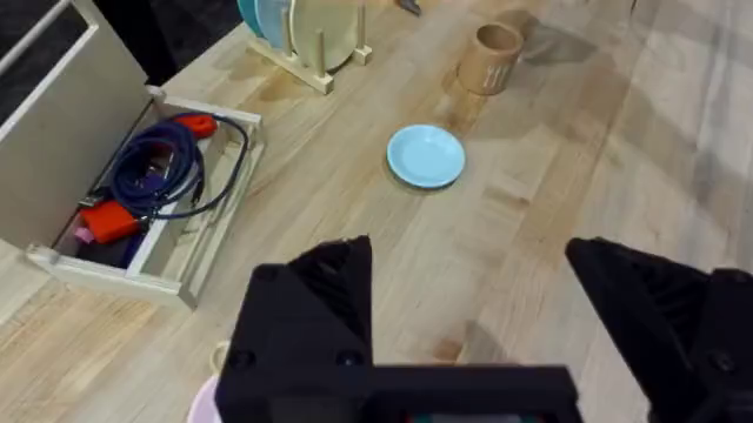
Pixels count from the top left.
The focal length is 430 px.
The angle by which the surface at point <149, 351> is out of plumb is 90°.
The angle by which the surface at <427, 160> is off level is 1°.
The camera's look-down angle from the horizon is 58°.
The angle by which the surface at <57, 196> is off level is 81°.
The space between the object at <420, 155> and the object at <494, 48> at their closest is 0.07 metres.
